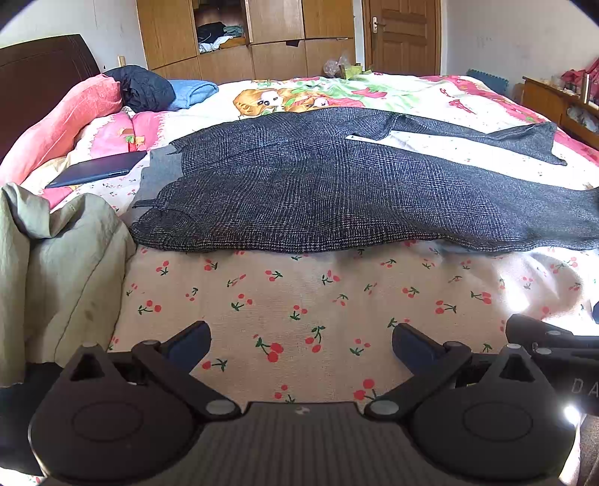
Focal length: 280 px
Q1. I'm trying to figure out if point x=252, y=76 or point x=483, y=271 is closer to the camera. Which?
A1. Point x=483, y=271

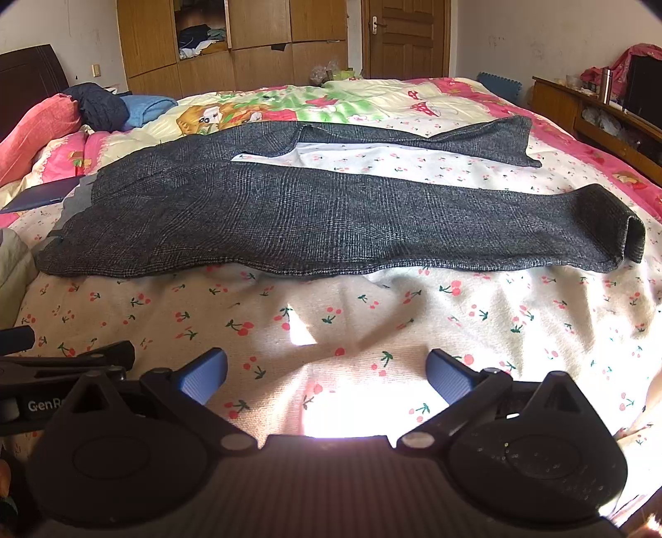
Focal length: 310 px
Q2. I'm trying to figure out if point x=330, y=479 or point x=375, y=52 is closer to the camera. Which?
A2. Point x=330, y=479

